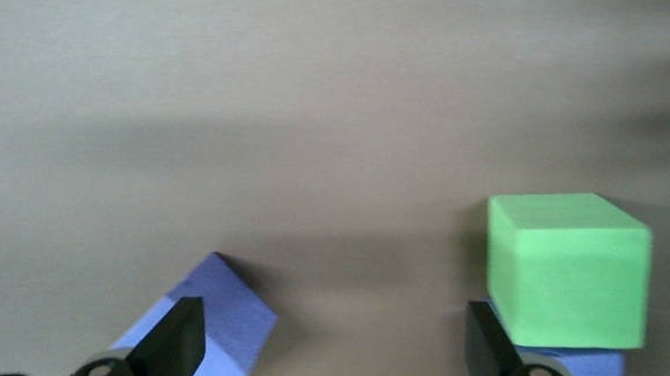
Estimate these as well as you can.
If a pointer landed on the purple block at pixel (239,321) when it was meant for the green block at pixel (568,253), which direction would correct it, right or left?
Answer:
Right
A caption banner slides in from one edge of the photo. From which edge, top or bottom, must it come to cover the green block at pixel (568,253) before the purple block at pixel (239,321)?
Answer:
Top
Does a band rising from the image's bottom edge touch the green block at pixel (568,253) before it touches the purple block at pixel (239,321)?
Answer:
No
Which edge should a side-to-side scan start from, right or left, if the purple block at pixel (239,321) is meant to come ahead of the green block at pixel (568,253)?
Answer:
Left
